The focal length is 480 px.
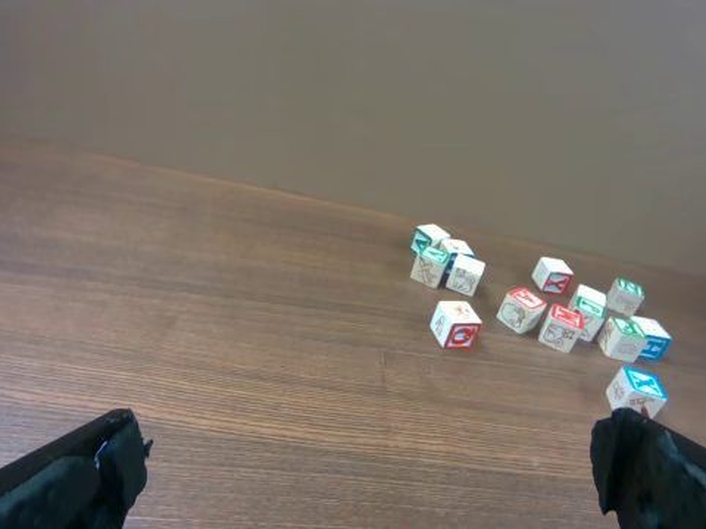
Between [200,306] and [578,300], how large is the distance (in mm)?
368

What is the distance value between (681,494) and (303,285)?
393mm

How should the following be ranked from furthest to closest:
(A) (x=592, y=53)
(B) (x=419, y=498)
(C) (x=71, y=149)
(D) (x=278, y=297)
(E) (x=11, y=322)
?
(C) (x=71, y=149)
(A) (x=592, y=53)
(D) (x=278, y=297)
(E) (x=11, y=322)
(B) (x=419, y=498)

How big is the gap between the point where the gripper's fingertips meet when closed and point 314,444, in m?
0.223

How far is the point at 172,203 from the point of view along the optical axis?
1.763 ft

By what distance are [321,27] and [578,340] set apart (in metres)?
0.433

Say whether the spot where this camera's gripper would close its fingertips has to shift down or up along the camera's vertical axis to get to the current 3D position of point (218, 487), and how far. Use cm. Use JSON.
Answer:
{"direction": "down", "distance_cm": 8.8}

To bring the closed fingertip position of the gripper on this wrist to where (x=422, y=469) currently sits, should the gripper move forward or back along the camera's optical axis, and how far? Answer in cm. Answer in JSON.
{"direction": "forward", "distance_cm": 20.6}

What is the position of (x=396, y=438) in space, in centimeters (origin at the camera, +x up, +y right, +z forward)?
(-11.7, 2.9, 31.8)

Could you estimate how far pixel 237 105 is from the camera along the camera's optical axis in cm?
57.2

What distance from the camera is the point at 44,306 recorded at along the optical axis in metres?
0.357

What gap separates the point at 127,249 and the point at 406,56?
36.2 cm

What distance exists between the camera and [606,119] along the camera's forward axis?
0.577 m

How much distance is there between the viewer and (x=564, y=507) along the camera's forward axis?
0.973 ft

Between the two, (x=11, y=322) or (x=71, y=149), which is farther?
(x=71, y=149)

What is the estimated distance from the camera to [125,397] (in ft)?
0.994

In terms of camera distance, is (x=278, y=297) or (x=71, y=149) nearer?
(x=278, y=297)

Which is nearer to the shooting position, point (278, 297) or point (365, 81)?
point (278, 297)

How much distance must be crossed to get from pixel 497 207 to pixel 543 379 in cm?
29.5

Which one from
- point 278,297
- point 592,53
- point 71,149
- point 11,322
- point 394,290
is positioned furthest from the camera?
point 71,149

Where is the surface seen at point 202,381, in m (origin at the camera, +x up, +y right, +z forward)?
(-0.079, -0.101, 0.327)

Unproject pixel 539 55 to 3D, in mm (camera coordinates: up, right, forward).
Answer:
(243, 216, 541)

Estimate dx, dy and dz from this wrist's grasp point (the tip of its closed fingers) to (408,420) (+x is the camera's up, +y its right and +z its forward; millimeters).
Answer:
(-76, 35, 239)

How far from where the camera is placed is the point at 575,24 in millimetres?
523

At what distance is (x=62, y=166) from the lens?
556mm

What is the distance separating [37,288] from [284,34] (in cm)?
35.8

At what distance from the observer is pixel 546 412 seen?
371 millimetres
